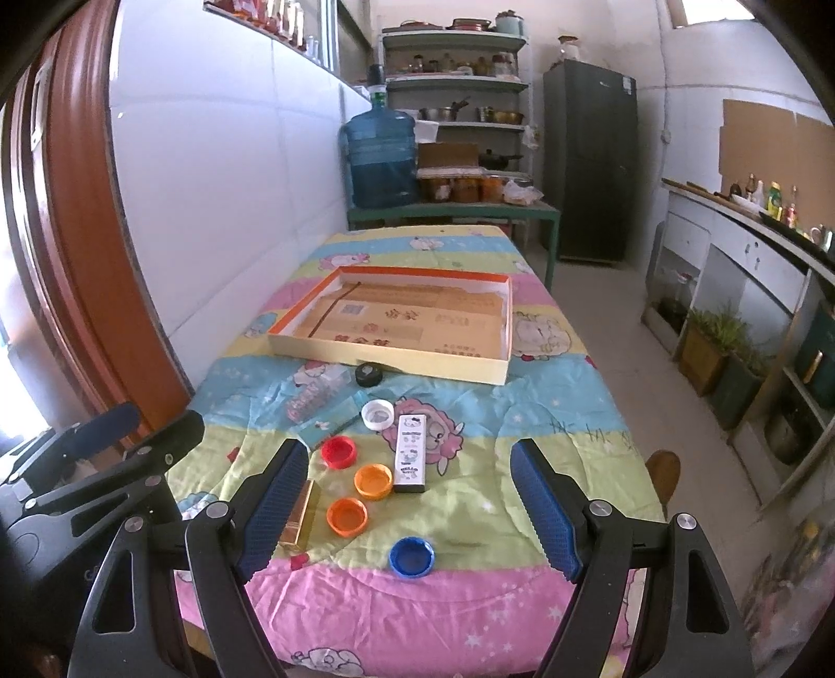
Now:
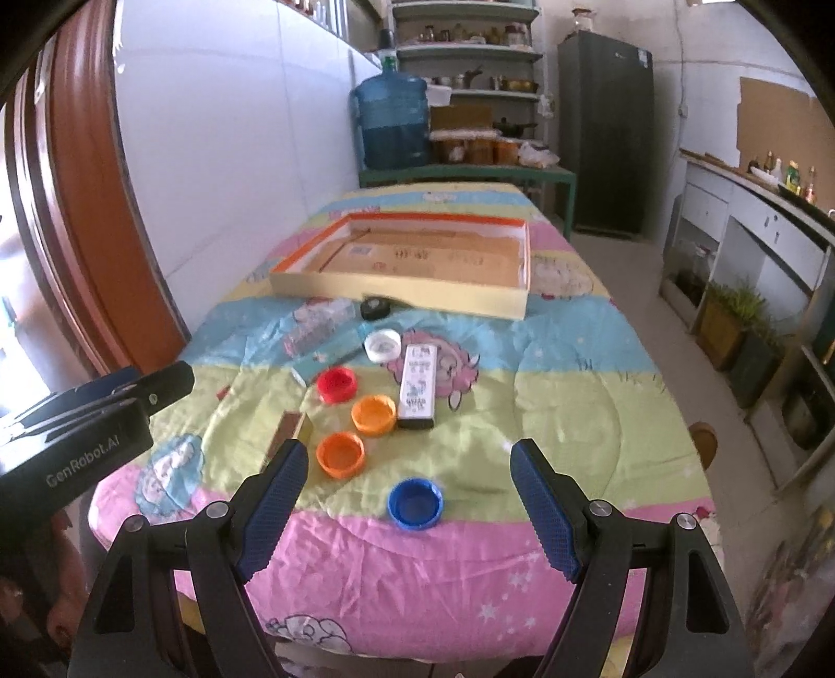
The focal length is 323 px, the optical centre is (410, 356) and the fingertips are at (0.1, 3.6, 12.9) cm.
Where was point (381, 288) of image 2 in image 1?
[373, 356]
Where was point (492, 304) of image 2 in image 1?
[476, 371]
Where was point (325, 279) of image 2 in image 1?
[322, 345]
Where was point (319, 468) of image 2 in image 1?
[328, 527]
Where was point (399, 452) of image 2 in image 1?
[396, 514]
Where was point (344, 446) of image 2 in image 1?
[349, 510]
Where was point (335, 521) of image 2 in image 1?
[345, 572]
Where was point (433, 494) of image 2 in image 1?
[426, 549]
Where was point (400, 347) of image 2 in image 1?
[393, 415]
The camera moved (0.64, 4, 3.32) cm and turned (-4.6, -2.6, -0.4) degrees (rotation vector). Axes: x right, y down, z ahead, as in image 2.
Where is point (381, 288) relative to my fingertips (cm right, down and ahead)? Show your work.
Same point in image 1: (373, 356)
Lens distortion: small
Without the rotation = (373, 356) rotated by (4.6, 2.6, 0.4) degrees = (388, 330)
Shift in y = 330 − 288 = 42 px
Pixels from centre = 330 − 356 = -26 px
Depth = (focal length × move down − pixels from centre × move ahead) / shift = (323 × 4 − (-26) × 3.32) / 42 = (1292 − (-86.32)) / 42 = 1378.32 / 42 = 32.8 cm
Right of the camera ≈ -3.1 cm
Down from the camera ≈ -7.1 cm
From the fingertips = (right, down, depth) − fingertips = (-3.1, -7.1, 32.8) − (0.1, 3.6, 12.9) = (-3.2, -10.7, 19.9) cm
Between the fingers? no
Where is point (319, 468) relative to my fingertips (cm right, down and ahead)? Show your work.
Same point in image 1: (328, 527)
Lens distortion: too large to triangulate
Depth by eye ≈ 19.7 cm
Right of the camera ≈ -6.0 cm
Down from the camera ≈ 7.3 cm
From the fingertips = (right, down, depth) − fingertips = (-6.0, 7.3, 19.7) − (0.1, 3.6, 12.9) = (-6.1, 3.7, 6.8) cm
Between the fingers? no
